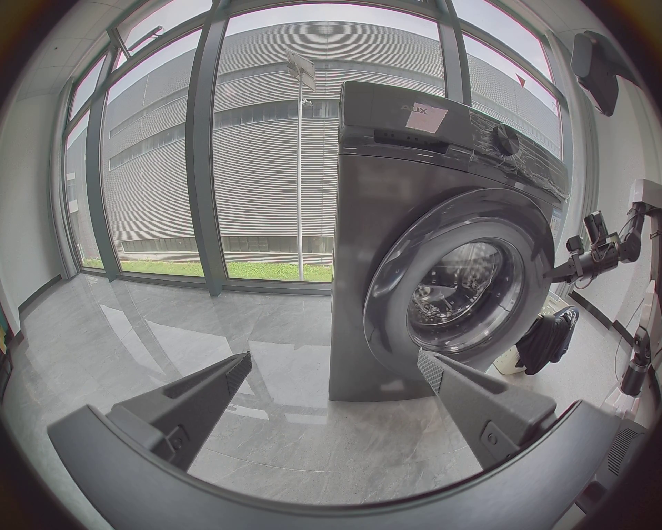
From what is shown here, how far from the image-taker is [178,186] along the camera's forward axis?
92.1 centimetres

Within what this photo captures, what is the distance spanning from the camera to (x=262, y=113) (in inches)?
30.51

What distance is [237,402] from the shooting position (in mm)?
499

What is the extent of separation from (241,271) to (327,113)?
1135 millimetres

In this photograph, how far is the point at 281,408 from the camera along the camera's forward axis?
19.88 inches

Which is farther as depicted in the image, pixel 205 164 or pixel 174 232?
pixel 174 232

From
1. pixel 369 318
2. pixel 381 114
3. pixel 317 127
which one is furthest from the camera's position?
pixel 317 127

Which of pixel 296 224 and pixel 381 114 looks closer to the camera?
pixel 381 114

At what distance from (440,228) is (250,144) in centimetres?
107.4

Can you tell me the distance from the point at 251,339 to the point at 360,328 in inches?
25.75

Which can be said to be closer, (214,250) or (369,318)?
(369,318)

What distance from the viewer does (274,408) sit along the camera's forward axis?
502 mm

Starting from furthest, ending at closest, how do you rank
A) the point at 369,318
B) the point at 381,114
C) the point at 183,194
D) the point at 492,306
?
the point at 183,194, the point at 492,306, the point at 369,318, the point at 381,114

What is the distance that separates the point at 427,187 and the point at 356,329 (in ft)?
0.999

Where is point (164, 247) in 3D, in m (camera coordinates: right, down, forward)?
(-1.319, -0.139, 1.107)

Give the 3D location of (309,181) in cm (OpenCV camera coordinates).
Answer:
(-11.4, -46.6, 94.5)

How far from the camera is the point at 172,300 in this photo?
3.268 feet

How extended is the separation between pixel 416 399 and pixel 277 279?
1055 millimetres

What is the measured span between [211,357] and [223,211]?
0.847 metres

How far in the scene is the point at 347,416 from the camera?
48.8 cm

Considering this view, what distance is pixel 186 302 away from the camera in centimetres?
100.1

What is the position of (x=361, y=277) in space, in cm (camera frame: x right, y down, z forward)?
(5.7, 2.3, 32.2)

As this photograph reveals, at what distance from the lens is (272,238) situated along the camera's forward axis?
1096 mm
